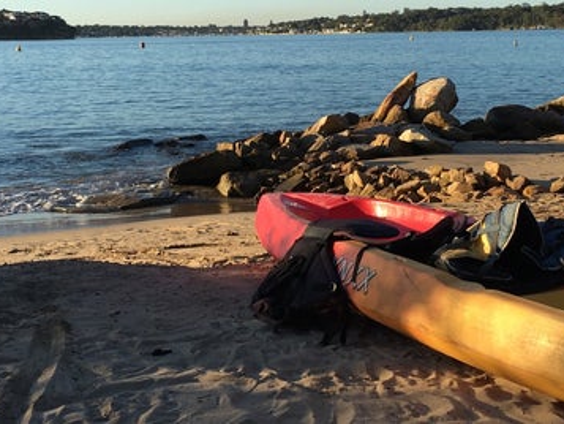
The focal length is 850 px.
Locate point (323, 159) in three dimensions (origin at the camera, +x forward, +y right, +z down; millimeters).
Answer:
(14511, 697, -899)

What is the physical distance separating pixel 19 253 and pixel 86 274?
2.21m

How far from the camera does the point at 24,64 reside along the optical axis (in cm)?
6499

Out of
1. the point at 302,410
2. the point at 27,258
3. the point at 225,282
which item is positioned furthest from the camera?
the point at 27,258

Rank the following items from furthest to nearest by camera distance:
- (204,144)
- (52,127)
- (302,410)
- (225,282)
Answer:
(52,127)
(204,144)
(225,282)
(302,410)

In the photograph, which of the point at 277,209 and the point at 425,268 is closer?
the point at 425,268

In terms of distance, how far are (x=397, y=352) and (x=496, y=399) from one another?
2.84 ft

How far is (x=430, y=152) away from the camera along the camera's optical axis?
15.3 metres

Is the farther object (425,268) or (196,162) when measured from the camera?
(196,162)

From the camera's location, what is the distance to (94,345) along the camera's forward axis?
5.19m

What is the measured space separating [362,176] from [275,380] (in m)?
7.94

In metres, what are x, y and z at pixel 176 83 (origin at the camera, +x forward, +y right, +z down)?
(40.61, -5.04, -6.12)

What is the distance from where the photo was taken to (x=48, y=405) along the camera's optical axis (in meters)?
4.30

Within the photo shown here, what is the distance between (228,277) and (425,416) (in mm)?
2982

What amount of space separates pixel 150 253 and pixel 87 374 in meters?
3.58

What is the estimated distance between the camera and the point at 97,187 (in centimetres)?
1419

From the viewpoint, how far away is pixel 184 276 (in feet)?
22.8

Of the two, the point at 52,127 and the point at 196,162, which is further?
the point at 52,127

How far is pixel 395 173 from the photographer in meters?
12.5

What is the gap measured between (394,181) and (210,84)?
27837 millimetres

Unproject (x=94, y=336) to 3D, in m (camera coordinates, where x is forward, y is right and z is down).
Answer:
(5.37, -1.18, 0.78)

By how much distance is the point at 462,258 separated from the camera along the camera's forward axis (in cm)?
542

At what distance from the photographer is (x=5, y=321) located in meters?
5.67
